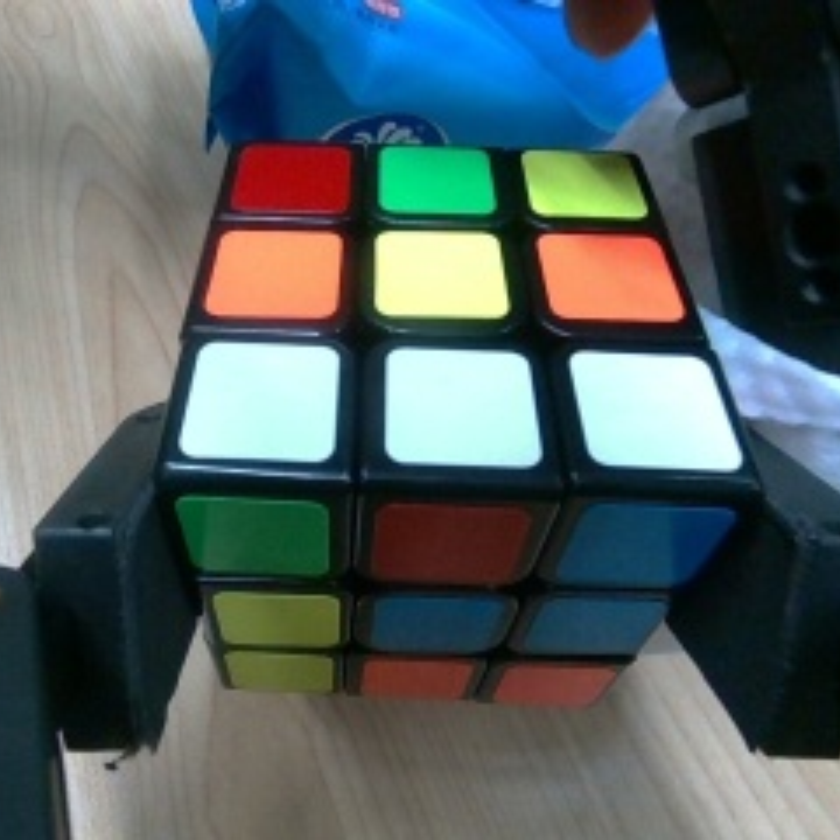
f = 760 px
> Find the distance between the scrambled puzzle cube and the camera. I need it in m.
0.069
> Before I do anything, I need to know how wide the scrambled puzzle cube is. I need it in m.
0.054
